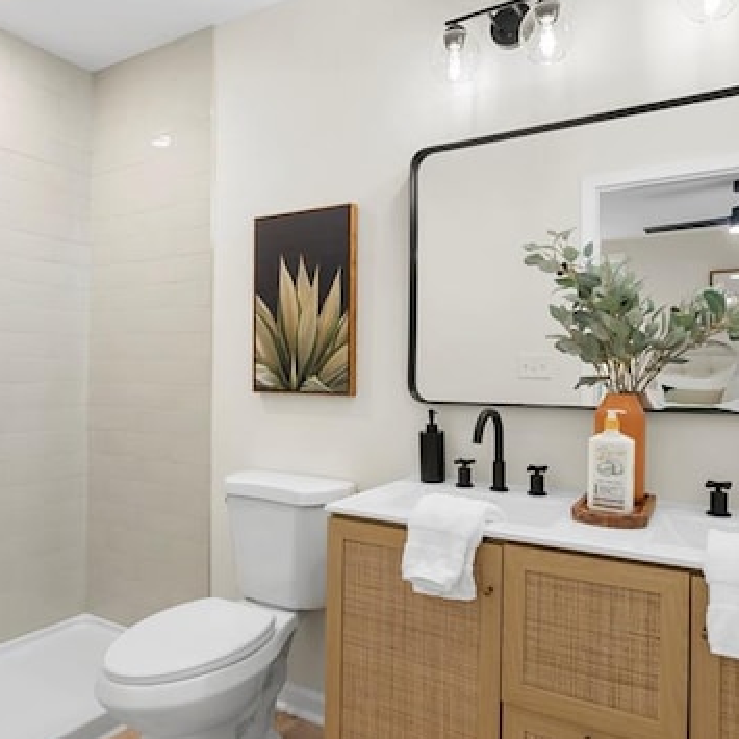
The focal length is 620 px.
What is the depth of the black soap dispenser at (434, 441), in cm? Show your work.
Opposite edges: (430, 409), (432, 484)
True size: about 22.6 cm
Size in the image = sqrt((432 - 430)^2 + (484 - 409)^2) = 75 px
Depth = focal length * true size / size in the image = 620 * 22.6 / 75 = 186.8 cm
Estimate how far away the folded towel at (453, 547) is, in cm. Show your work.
Opposite edges: (457, 495), (434, 598)
True size: about 23.2 cm
Size in the image = sqrt((457 - 434)^2 + (598 - 495)^2) = 106 px
Depth = focal length * true size / size in the image = 620 * 23.2 / 106 = 135.7 cm
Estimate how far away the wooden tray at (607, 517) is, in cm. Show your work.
Opposite edges: (570, 511), (654, 511)
True size: about 18.9 cm
Size in the image = 654 - 570 = 84 px
Depth = focal length * true size / size in the image = 620 * 18.9 / 84 = 139.5 cm
